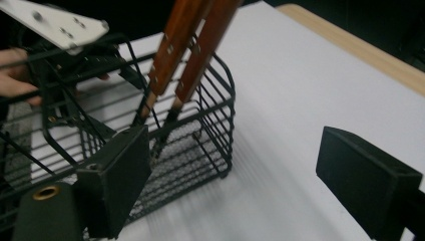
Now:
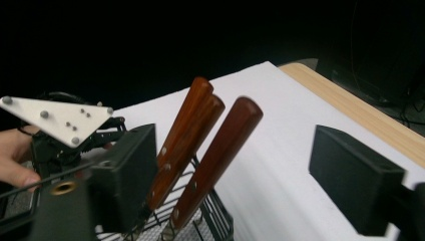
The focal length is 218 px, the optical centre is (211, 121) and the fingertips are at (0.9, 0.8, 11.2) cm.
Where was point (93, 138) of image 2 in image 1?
[89, 60]
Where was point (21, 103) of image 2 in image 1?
[11, 2]
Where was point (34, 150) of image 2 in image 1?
[31, 65]
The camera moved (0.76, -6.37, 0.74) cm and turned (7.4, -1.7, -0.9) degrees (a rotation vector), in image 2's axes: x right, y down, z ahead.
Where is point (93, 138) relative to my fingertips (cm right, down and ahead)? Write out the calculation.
In image 1: (89, 60)
Lens distortion: small
Corrected for the turn = (89, 60) rotated by (-7.4, 1.7, 0.9) degrees = (101, 88)
Shift in y = 88 - 138 = -50 px
Pixels from centre = 88 - 121 = -33 px
Depth = (focal length · move down - pixels from centre · move ahead) / shift = (218 · (-6.37) - (-33) · 0.74) / (-50) = (-1388.66 - (-24.42)) / (-50) = -1364.24 / (-50) = 27.3 cm
Right of the camera = (x - centre x) · depth / focal length = (93 - 211) · 27.3 / 218 = -14.8 cm
Down from the camera = (y - centre y) · depth / focal length = (138 - 121) · 27.3 / 218 = 2.1 cm
Offset = (right, down, depth) - fingertips = (-14.8, 2.1, 27.3) - (0.9, 0.8, 11.2) = (-15.7, 1.3, 16.1) cm
Would closing now pinch that exact spot? no
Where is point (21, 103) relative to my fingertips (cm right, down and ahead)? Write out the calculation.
In image 1: (11, 2)
Lens distortion: small
Corrected for the turn = (11, 2) rotated by (-7.4, 1.7, 0.9) degrees = (35, 36)
Shift in y = 36 - 103 = -67 px
Pixels from centre = 36 - 121 = -85 px
Depth = (focal length · move down - pixels from centre · move ahead) / shift = (218 · (-6.37) - (-85) · 0.74) / (-67) = (-1388.66 - (-62.9)) / (-67) = -1325.76 / (-67) = 19.8 cm
Right of the camera ≈ -17.4 cm
Down from the camera ≈ -1.6 cm
Offset = (right, down, depth) - fingertips = (-17.4, -1.6, 19.8) - (0.9, 0.8, 11.2) = (-18.3, -2.4, 8.6) cm
Would closing now pinch that exact spot? no
